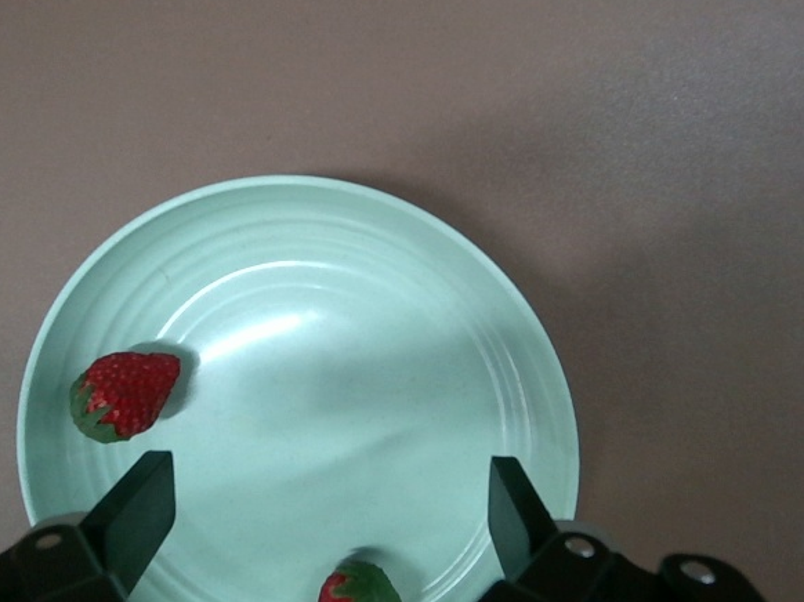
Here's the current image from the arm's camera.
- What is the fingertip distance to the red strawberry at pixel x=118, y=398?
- 82mm
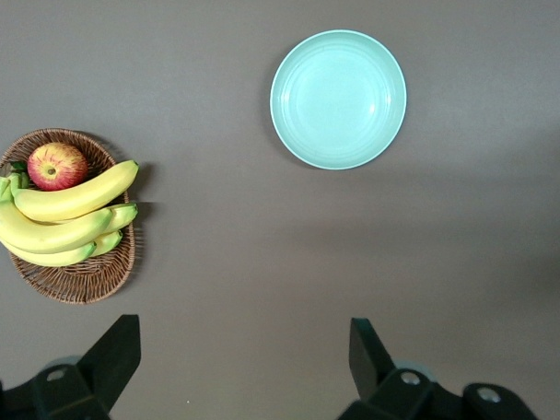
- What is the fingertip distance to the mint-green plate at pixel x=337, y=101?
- 449mm
